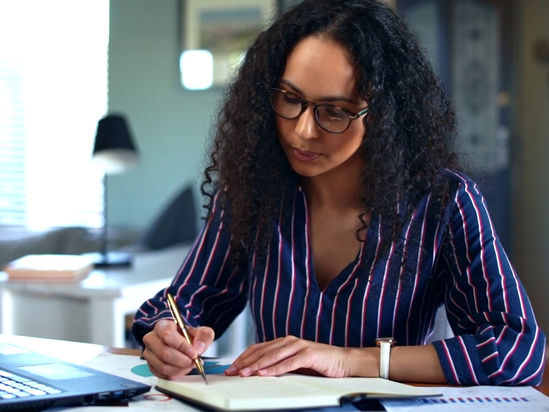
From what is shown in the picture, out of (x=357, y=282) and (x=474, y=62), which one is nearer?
(x=357, y=282)

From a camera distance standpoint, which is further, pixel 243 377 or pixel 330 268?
pixel 330 268

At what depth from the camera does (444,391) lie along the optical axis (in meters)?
1.04

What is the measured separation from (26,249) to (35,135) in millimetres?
780

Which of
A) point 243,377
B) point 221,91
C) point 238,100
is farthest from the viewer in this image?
point 221,91

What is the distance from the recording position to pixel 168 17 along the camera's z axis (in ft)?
12.6

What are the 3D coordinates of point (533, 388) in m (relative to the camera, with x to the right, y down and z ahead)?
(0.37, 0.26, 1.09)

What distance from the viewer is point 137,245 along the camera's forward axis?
11.7 ft

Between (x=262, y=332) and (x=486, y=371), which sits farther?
(x=262, y=332)

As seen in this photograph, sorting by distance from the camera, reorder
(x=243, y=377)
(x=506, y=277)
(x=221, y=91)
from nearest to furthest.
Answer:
(x=243, y=377) < (x=506, y=277) < (x=221, y=91)

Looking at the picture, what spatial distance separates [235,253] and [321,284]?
0.18 m

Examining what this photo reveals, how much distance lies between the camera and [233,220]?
1.43 meters

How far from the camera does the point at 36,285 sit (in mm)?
2308

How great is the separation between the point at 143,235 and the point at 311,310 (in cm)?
237

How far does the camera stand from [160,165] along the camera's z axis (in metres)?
3.88

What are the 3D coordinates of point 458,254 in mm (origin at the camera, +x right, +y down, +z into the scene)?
(310, 82, 1297)

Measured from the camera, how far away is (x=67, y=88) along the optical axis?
4.09 meters

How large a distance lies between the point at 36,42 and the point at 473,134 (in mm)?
2406

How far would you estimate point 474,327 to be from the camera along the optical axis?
4.11 feet

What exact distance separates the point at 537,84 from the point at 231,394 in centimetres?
360

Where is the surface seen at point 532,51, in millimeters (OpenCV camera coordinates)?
(1365, -815, 4076)

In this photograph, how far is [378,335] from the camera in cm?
133

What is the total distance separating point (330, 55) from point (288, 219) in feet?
1.06
